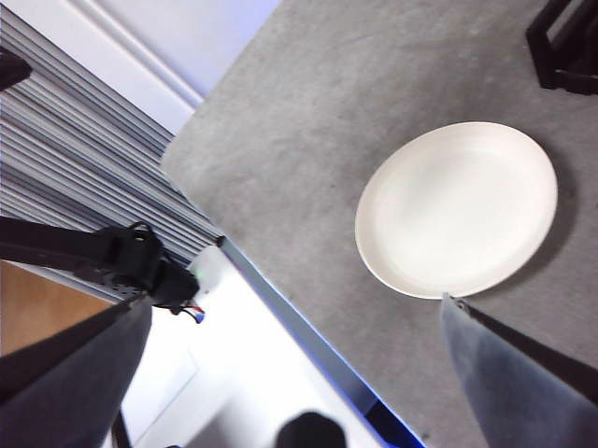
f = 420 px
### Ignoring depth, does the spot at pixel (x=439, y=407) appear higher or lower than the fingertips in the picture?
Lower.

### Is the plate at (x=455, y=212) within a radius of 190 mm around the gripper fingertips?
Nope.

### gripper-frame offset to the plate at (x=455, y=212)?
Right: 155 mm, then down: 76 mm, then forward: 296 mm.

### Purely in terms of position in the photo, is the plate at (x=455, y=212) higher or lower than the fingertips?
Higher.

